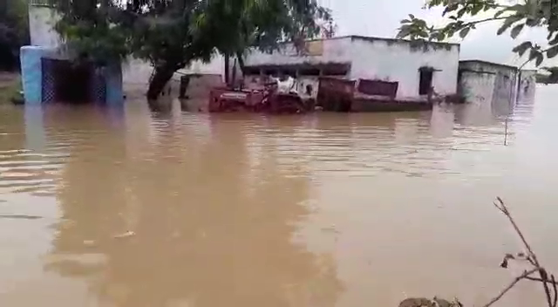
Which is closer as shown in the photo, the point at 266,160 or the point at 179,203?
the point at 179,203

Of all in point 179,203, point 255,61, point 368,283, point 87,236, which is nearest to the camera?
point 368,283

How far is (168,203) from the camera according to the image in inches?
203

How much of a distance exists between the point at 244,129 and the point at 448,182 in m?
5.94

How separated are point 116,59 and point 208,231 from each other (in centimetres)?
1440

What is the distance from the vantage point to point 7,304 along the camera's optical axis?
9.89 feet

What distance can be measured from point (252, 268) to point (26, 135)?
7.52 m

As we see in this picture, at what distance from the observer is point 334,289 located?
3285 millimetres

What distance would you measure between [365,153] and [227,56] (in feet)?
33.6

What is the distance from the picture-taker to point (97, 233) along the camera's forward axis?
4211mm

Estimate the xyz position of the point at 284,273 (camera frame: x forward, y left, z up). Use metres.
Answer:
(3.52, -0.03, -0.73)

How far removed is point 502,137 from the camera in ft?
36.5

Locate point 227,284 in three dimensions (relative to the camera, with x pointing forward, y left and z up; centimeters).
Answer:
(332, 29, -76)

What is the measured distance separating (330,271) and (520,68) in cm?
185

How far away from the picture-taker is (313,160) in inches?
305

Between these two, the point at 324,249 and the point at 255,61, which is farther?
the point at 255,61

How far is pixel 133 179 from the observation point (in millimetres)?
6207

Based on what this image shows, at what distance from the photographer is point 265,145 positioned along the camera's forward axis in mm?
9320

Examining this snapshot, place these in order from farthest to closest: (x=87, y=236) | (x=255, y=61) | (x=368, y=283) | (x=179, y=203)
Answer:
(x=255, y=61), (x=179, y=203), (x=87, y=236), (x=368, y=283)

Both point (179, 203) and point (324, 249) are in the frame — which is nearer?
point (324, 249)

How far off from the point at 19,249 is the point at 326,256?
2.05m

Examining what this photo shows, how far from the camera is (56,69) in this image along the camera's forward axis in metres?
18.8

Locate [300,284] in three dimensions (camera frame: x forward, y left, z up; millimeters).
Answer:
(3350, -124, -764)
